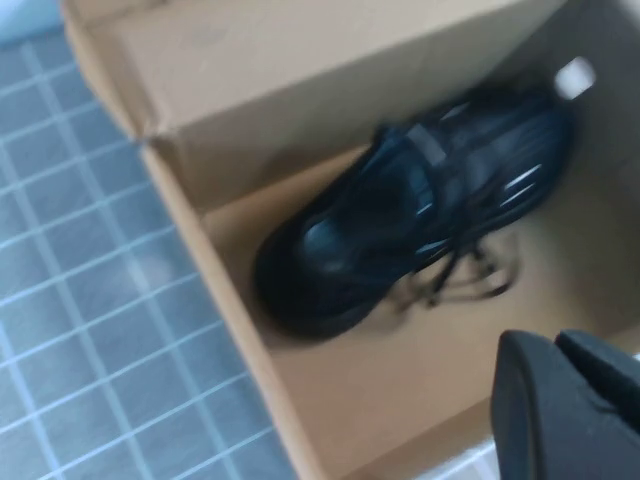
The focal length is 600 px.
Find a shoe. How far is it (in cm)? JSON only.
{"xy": [441, 180], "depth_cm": 36.9}
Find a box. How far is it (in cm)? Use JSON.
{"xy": [252, 97], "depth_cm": 33.5}
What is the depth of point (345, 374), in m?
0.411
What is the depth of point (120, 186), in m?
0.452
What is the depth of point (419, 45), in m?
0.358
